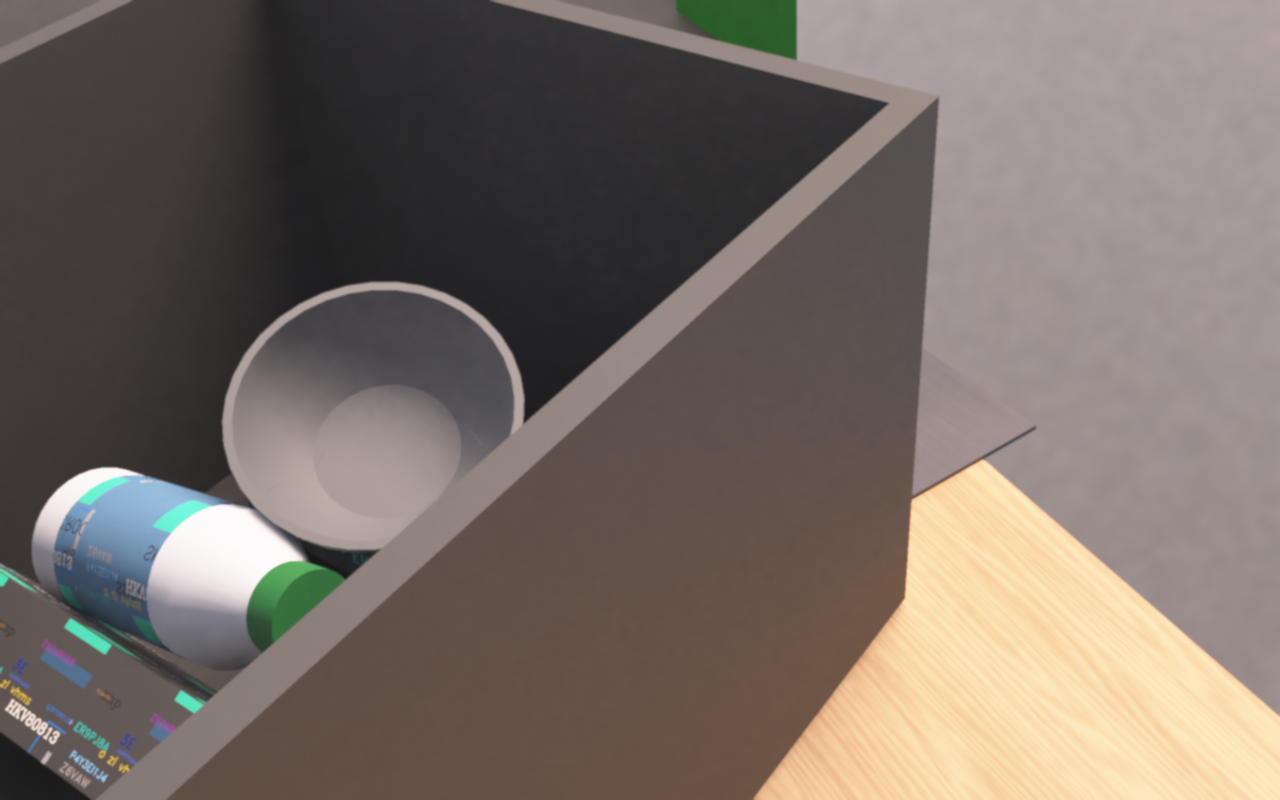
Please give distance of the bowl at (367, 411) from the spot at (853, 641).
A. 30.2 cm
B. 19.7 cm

B. 19.7 cm

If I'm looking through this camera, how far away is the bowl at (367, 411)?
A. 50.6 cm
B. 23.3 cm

A. 50.6 cm

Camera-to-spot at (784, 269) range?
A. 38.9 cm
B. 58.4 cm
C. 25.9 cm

A. 38.9 cm

